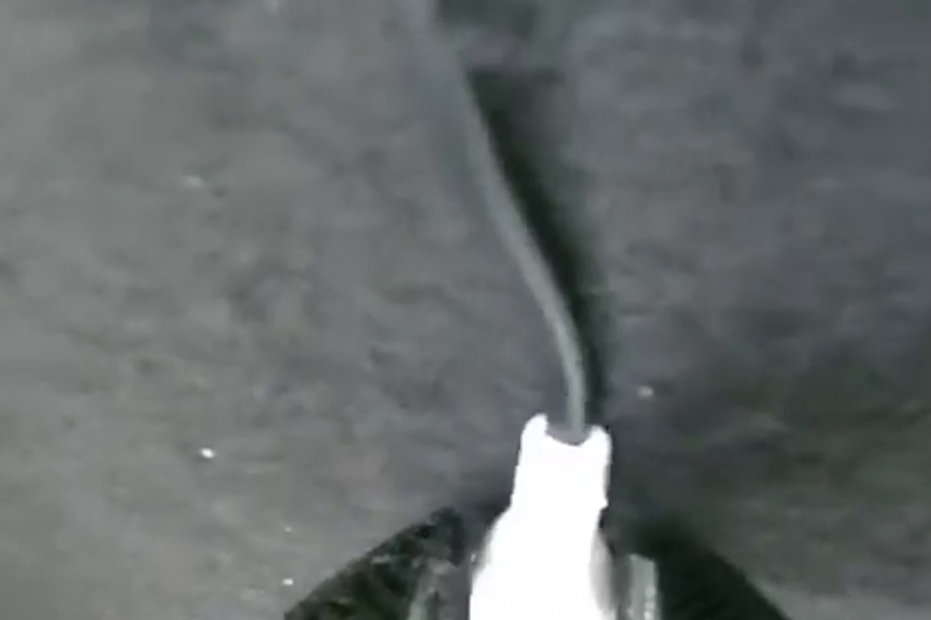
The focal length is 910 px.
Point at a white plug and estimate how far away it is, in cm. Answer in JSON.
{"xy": [551, 581], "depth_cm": 11.5}
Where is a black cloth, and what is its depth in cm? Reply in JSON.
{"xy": [913, 257], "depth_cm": 7.3}
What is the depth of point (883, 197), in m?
0.069
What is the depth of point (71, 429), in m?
0.128
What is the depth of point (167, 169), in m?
0.084
